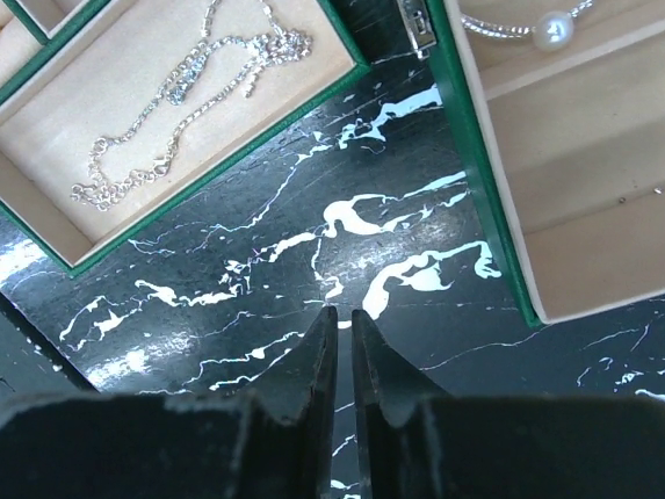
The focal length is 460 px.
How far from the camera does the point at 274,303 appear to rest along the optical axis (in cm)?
22.8

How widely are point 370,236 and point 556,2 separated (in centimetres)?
11.2

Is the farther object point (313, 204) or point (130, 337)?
point (130, 337)

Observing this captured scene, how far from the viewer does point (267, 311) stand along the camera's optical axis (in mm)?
230

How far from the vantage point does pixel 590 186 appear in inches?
7.17

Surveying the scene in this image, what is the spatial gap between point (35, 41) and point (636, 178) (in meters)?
0.230

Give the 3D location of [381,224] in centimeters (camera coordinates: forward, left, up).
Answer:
(20.3, -2.2, 1.1)

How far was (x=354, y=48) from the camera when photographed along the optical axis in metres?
0.150

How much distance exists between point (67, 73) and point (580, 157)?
8.03 inches

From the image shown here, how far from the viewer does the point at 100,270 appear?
22.6 cm

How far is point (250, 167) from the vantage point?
19.6 centimetres

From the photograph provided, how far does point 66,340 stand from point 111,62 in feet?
0.505

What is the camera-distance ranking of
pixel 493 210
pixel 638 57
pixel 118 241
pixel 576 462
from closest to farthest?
1. pixel 576 462
2. pixel 493 210
3. pixel 638 57
4. pixel 118 241

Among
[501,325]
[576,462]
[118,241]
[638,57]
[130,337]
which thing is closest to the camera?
[576,462]

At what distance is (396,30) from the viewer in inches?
6.57

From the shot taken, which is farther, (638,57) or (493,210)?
(638,57)

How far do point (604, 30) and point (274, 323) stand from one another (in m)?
0.183

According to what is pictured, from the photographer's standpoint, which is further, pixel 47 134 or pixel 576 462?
pixel 47 134

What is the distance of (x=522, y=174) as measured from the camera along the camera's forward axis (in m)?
0.182

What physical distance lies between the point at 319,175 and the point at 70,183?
0.110 meters

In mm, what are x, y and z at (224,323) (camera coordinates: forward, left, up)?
(236, 56, -38)

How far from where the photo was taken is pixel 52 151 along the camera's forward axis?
0.640 feet

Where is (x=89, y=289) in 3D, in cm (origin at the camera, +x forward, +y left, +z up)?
(23.2, 12.2, -2.0)
